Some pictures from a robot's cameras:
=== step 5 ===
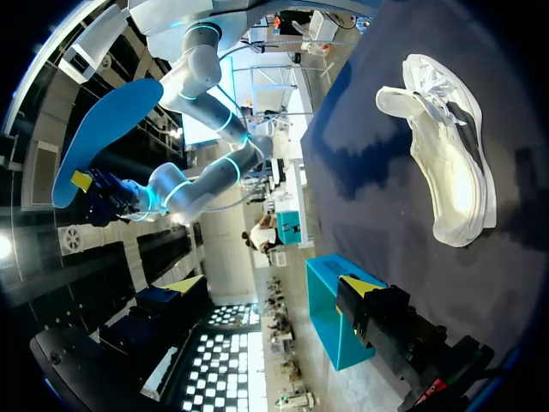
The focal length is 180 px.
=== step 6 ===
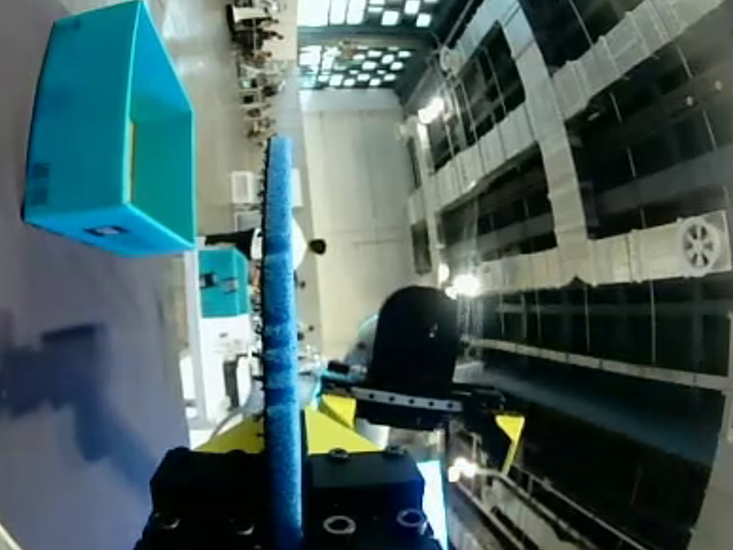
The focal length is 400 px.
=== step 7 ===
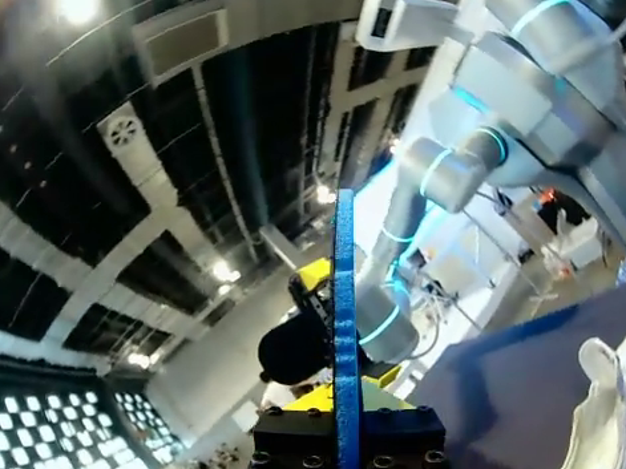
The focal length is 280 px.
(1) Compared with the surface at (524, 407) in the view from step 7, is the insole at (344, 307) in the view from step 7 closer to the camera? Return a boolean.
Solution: true
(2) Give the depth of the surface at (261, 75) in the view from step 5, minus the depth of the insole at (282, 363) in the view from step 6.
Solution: 2.63 meters
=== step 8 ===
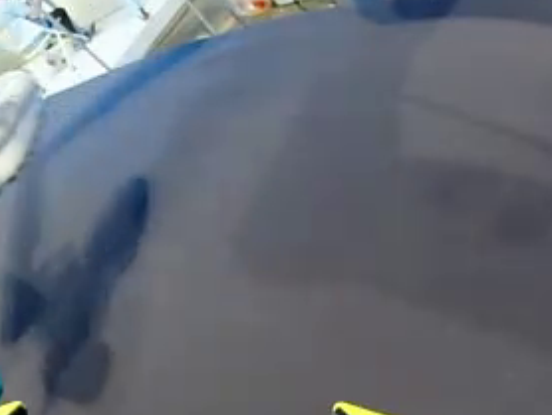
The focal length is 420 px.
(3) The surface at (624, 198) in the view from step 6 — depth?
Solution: ~4.40 meters
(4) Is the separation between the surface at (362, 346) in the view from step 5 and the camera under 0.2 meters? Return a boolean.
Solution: false
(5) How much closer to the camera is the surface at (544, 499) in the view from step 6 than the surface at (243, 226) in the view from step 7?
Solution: 1.89 meters
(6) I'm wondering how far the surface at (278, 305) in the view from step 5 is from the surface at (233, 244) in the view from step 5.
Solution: ~3.50 meters
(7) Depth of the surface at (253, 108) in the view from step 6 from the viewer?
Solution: ~7.81 meters
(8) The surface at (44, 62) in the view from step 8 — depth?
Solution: ~4.06 meters
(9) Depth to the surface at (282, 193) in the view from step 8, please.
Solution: ~0.39 meters
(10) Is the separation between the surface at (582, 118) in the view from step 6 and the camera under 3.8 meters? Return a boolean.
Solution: false
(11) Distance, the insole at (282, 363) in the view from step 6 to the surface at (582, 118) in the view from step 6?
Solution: ~6.20 meters
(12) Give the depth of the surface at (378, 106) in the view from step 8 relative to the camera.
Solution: ~0.40 meters
